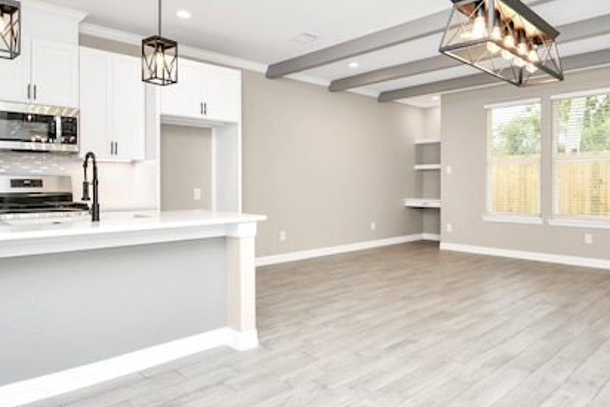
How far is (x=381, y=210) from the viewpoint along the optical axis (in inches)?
323

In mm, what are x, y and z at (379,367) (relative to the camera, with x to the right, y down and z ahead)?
(472, 1014, 2860)

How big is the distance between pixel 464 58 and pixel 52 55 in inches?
147

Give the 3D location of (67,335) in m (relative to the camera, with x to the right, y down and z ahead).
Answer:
(-1.31, 0.73, 2.77)

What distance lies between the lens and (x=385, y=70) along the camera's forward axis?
6.40m

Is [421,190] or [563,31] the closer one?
[563,31]

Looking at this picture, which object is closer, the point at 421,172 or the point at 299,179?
the point at 299,179

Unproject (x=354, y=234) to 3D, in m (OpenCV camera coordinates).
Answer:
(0.85, 0.51, 7.74)

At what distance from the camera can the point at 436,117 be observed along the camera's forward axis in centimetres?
894

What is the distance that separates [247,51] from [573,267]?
16.5 feet

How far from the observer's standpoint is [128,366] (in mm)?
2964

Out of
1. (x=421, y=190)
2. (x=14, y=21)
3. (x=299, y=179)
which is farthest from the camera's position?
(x=421, y=190)

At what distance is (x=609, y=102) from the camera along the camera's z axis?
5.64m

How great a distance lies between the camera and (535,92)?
20.6ft

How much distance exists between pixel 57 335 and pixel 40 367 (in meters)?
0.18

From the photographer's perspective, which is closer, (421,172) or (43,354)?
(43,354)

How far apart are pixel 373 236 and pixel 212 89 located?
3.93 metres

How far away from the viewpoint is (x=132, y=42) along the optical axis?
17.6 feet

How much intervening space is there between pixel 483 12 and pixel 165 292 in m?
2.52

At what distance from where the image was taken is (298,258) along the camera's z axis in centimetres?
693

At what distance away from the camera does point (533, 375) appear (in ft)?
8.72

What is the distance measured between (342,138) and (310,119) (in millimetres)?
741

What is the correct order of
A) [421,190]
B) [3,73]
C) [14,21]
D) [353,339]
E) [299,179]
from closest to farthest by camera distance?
[14,21] → [353,339] → [3,73] → [299,179] → [421,190]
